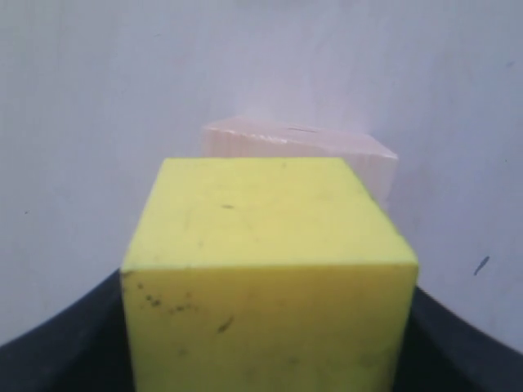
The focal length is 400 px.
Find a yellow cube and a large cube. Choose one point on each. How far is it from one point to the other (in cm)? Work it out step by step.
Yellow cube: at (270, 269), depth ≈ 6.8 cm
Large cube: at (270, 245), depth ≈ 7.3 cm
Difference across the image ≈ 0.3 cm
Depth difference = 7.3 - 6.8 = 0.5 cm
Total distance = √(difference across the image² + depth difference²) = √(0.3² + 0.5²) = 0.6 cm
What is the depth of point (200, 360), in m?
0.066
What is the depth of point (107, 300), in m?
0.077
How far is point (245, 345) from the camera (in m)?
0.075
